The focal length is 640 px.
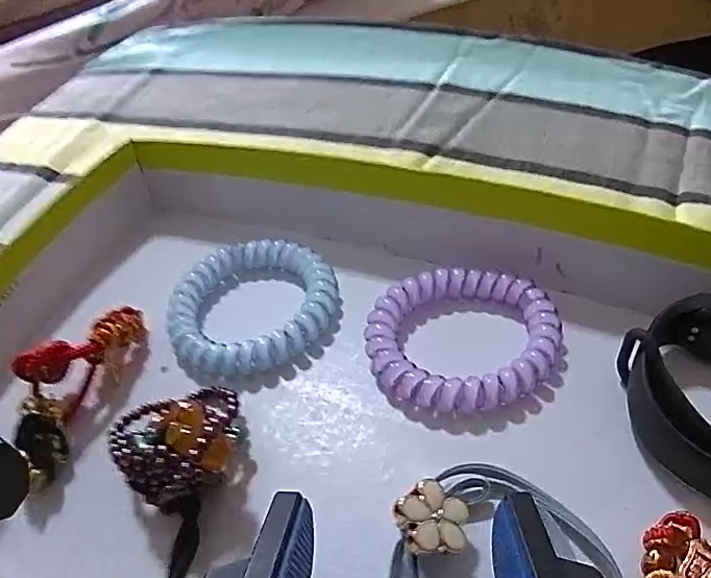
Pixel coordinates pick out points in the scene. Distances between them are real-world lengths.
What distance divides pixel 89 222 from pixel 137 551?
0.127 metres

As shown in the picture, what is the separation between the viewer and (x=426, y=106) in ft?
0.899

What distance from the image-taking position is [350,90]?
294 mm

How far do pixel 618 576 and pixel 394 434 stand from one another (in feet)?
0.214

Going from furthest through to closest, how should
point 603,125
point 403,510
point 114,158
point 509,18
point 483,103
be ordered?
point 509,18 → point 483,103 → point 603,125 → point 114,158 → point 403,510

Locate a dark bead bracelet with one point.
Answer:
(185, 450)

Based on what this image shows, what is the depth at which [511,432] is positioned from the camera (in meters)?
0.153

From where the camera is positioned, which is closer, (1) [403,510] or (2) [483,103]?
(1) [403,510]

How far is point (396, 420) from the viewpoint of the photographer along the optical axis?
0.160 metres

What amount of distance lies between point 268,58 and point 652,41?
33.01 inches

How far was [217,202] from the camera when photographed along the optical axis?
228 mm

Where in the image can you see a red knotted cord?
[80, 351]

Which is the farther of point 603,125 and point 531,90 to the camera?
point 531,90

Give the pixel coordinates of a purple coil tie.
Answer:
(464,342)

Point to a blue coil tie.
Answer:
(255,308)

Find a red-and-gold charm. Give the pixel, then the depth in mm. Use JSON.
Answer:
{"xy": [689, 563], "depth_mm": 112}

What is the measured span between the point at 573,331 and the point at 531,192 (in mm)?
41

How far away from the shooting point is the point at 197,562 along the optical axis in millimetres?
139

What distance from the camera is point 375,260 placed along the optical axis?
20.3cm

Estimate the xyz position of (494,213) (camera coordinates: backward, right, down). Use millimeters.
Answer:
(-182, 40, -22)

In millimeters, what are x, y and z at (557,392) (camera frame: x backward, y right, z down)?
(-159, 52, 26)

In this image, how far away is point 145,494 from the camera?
142mm
